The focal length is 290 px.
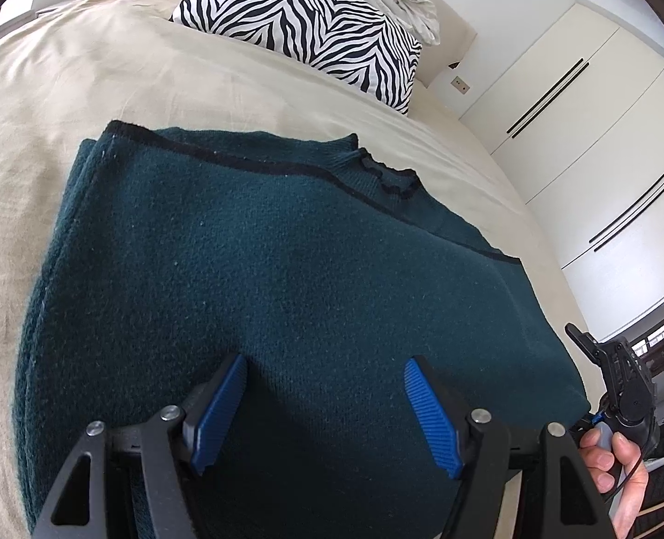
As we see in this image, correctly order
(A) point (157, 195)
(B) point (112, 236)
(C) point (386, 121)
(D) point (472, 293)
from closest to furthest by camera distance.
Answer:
1. (B) point (112, 236)
2. (A) point (157, 195)
3. (D) point (472, 293)
4. (C) point (386, 121)

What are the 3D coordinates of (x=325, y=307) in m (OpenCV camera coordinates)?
(-0.003, 0.019, 0.139)

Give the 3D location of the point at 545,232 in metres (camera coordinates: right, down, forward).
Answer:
(1.369, -0.256, 1.441)

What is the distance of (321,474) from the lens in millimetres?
98

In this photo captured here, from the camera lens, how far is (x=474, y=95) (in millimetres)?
1791

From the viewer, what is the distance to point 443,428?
70 millimetres

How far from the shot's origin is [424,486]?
0.114 metres

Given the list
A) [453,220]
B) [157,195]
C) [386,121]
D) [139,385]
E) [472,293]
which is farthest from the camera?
[386,121]

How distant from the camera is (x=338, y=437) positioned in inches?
4.35

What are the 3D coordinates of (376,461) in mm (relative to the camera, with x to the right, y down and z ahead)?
(22, 91, 112)

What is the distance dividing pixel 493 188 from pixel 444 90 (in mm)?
1751

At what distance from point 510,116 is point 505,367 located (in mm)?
2220

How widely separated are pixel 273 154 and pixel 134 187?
10.9cm

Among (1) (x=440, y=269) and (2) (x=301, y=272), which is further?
(1) (x=440, y=269)

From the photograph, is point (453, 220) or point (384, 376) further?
point (453, 220)

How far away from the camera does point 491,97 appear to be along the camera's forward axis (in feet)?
5.548

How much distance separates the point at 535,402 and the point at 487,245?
20.7 cm

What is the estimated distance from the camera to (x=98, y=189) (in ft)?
0.341

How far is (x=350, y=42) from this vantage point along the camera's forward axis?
47.7 cm

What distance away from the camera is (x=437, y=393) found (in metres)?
0.084

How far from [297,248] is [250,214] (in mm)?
31

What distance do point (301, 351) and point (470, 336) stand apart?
13.1 centimetres

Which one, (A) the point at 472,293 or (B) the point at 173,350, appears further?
(A) the point at 472,293
